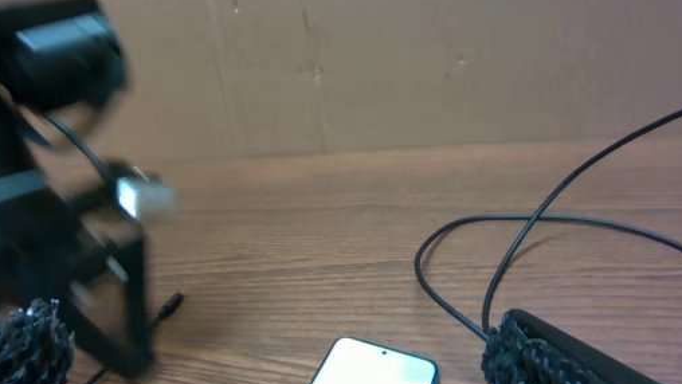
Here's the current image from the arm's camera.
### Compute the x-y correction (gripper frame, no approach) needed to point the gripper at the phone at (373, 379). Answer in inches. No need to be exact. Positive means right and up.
[2, -7]

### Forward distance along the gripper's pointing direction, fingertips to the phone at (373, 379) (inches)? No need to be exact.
5

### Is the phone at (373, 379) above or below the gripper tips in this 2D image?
below

